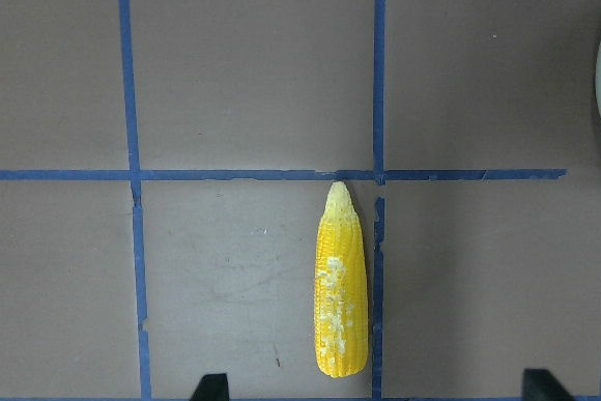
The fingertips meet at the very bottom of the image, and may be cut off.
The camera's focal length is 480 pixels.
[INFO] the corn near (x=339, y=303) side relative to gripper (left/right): left
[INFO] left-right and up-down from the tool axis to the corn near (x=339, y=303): left by 0.01 meters / down by 0.06 meters
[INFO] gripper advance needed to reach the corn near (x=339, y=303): 0.28 meters
